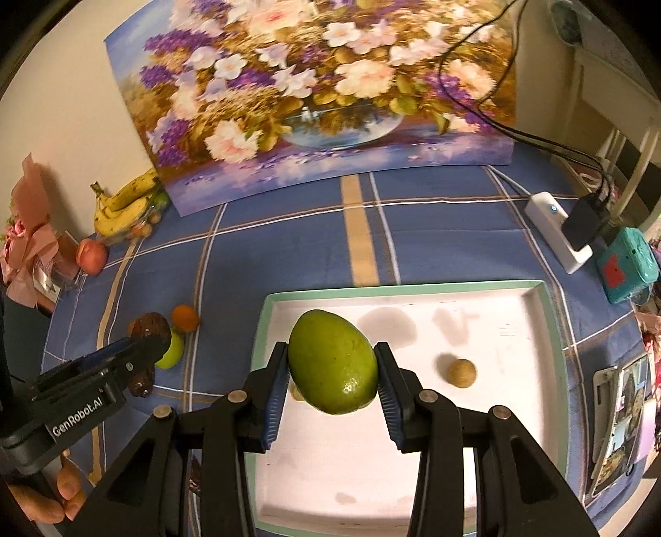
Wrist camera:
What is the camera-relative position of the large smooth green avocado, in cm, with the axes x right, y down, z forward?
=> 0.2, 3.2, 9.1
